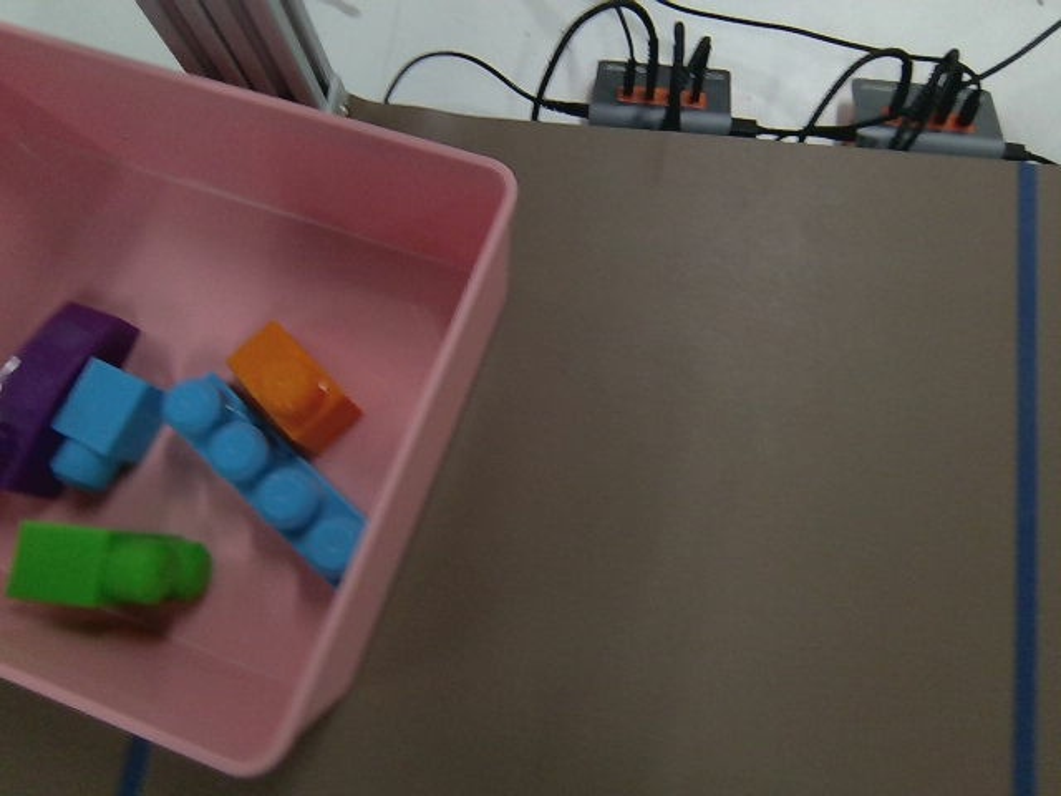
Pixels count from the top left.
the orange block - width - 31 millimetres
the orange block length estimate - 61 millimetres
